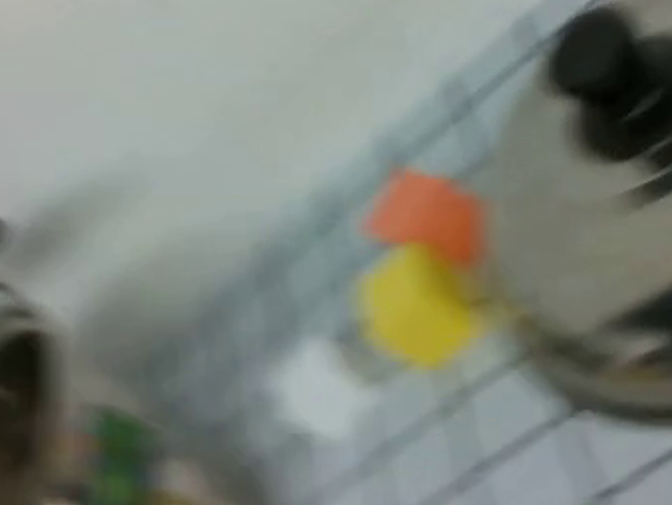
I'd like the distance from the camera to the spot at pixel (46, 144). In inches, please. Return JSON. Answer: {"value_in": 25.2}
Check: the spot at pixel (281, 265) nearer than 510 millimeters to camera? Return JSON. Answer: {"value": false}
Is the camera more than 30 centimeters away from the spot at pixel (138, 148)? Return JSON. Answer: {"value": true}
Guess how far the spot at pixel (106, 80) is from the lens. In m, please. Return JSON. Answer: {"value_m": 0.619}
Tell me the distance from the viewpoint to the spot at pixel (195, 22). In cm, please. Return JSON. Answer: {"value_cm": 61.0}
